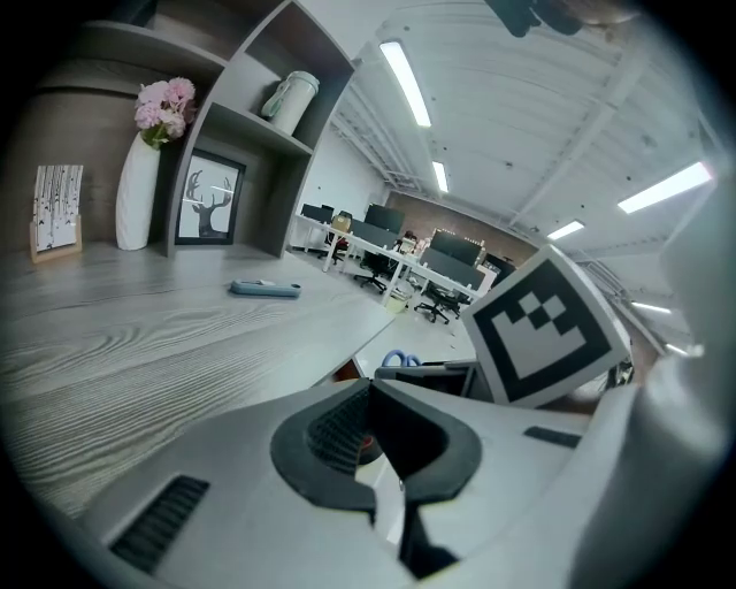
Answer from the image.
I'd like the distance from the camera to the surface at (398, 322). Give it in centimetres.
=> 218.9 centimetres
What's the camera depth reading for the surface at (303, 209)? Give it in centimetres.
=> 305.3 centimetres
How far is the surface at (507, 319) located from the surface at (280, 373)? Give it in centimetres.
=> 16.5 centimetres
Given the surface at (422, 402) and the surface at (280, 373), return the one farther from the camera.
=> the surface at (280, 373)
